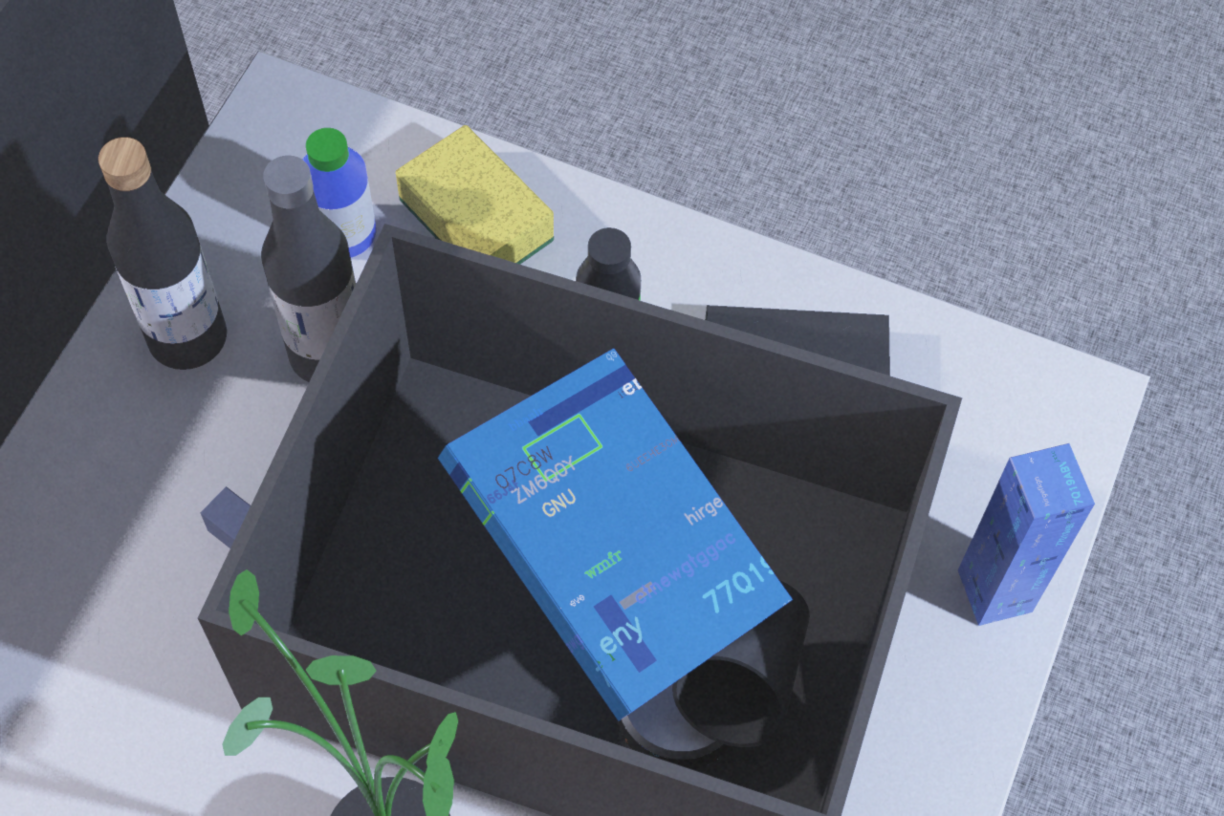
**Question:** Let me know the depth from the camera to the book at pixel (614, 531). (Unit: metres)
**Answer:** around 1.18 m

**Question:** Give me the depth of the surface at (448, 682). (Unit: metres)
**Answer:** around 1.31 m

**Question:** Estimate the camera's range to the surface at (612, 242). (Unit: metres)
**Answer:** around 1.31 m

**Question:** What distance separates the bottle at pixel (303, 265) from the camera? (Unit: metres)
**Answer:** around 1.28 m

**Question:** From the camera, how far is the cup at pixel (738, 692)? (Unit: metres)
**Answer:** around 1.26 m

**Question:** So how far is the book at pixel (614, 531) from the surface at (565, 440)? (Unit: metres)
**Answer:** around 0.07 m

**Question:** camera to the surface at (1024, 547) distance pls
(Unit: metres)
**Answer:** around 1.21 m

